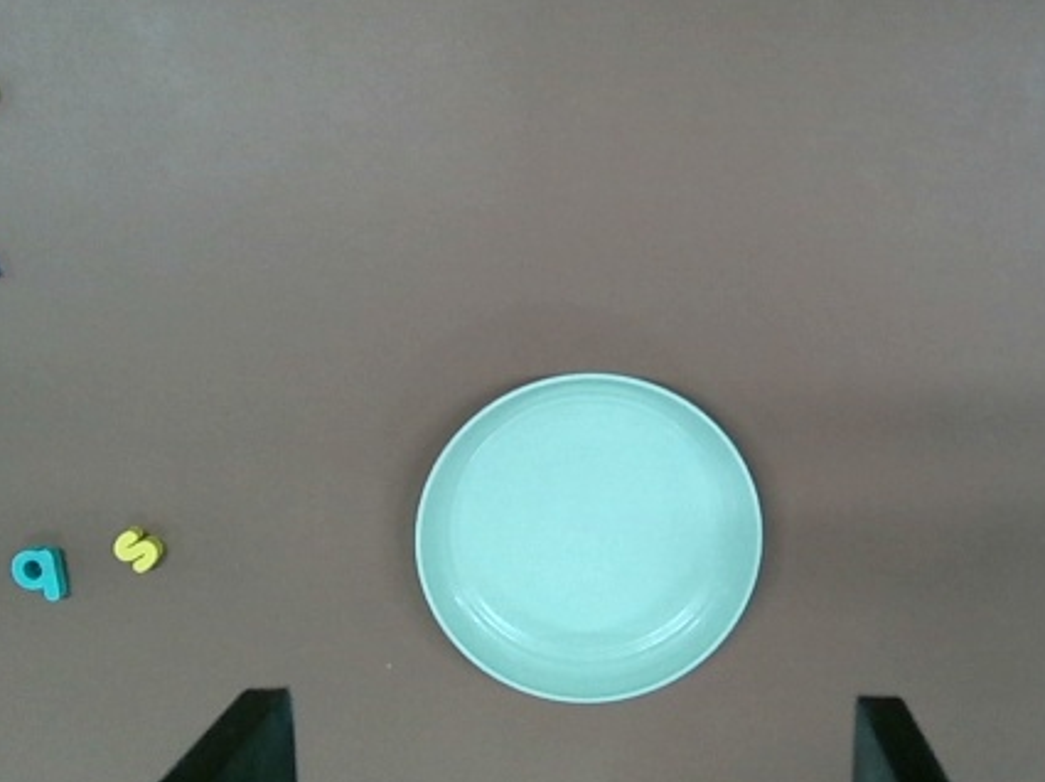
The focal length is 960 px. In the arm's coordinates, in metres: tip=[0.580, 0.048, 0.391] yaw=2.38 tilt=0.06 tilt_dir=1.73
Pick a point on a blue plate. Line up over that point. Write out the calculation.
Blue plate: at (586, 527)
Spot straight below the gripper: (589, 379)
Error right in the picture ≈ -0.004 m
Error up in the picture ≈ -0.092 m
Picture right, in the arm's axes = (cos(yaw), sin(yaw)) = (cos(2.38), sin(2.38)) = (-0.724, 0.690)
Picture up, in the arm's axes = (-sin(yaw), cos(yaw)) = (-0.690, -0.724)
Move = error right × picture right + error up × picture up = -0.004 × (-0.724, 0.690) + (-0.092) × (-0.690, -0.724) = (0.066, 0.064) m
Goal = tip + move = (0.580, 0.048) + (0.066, 0.064) = (0.646, 0.112) m
Distance to move = √(0.066² + 0.064²) = 0.092 m
Lined up before the move (within 0.02 m)? 0.092 ≥ 0.02, so no
